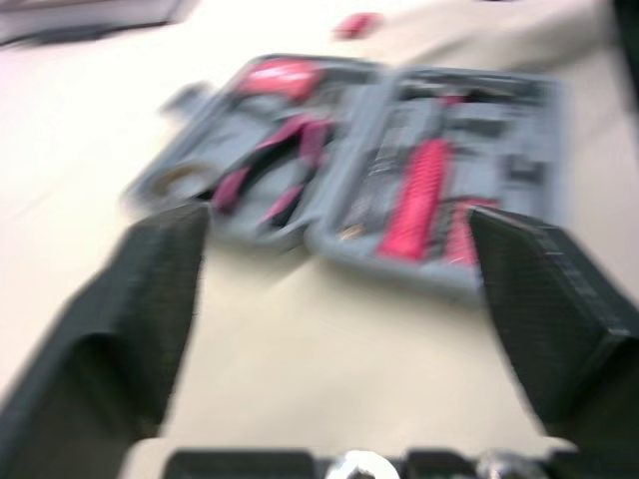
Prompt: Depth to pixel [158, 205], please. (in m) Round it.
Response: Roughly 0.25 m from the viewpoint.

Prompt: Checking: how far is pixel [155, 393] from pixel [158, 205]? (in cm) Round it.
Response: It's about 21 cm.

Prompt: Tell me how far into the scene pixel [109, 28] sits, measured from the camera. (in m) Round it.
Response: The depth is 0.53 m.

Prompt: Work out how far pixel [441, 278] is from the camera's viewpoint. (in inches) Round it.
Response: I'd say 7 in.

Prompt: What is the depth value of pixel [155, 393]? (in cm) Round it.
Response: Roughly 7 cm from the viewpoint.

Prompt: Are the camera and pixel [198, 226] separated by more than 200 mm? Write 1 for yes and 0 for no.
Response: 0

